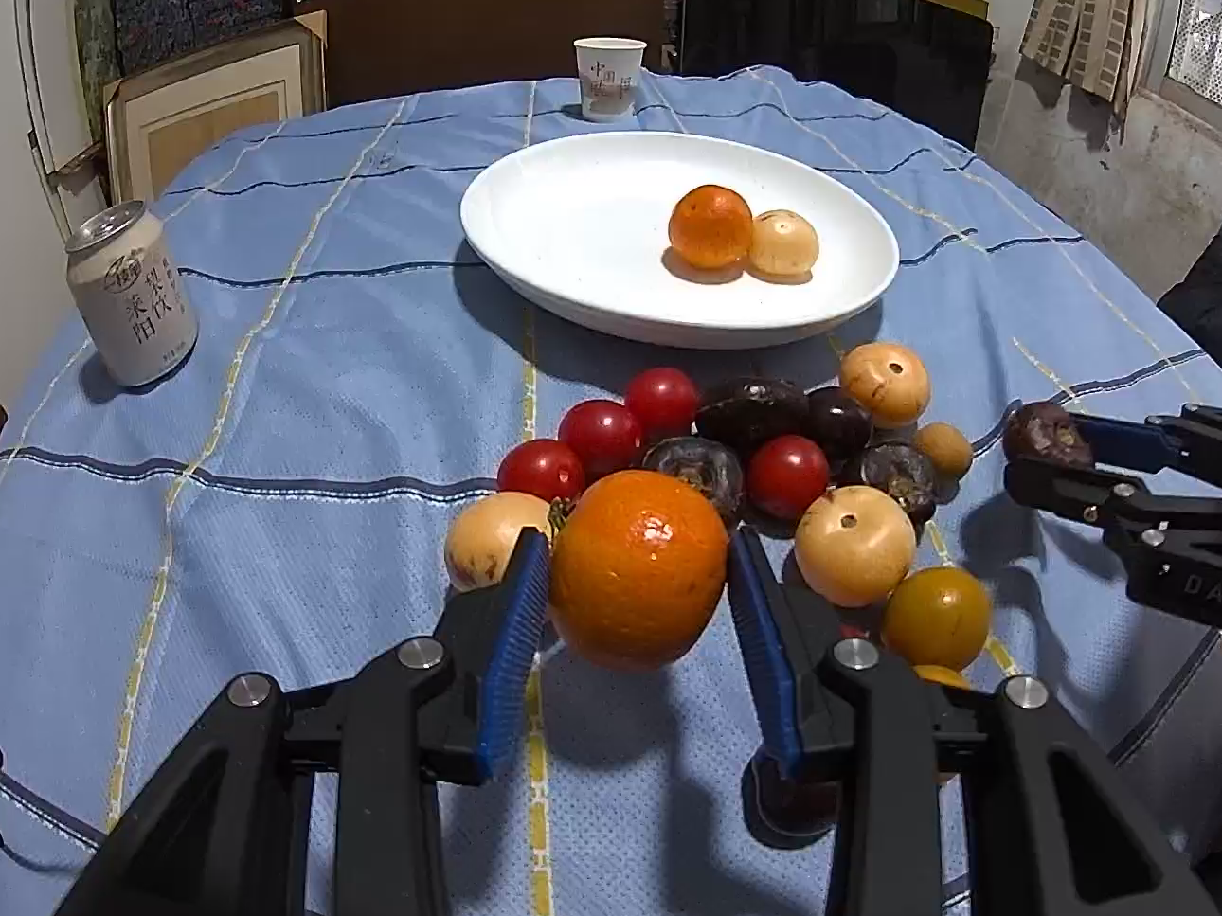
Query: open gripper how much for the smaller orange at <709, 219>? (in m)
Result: 0.05
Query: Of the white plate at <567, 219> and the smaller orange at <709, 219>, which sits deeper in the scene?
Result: white plate
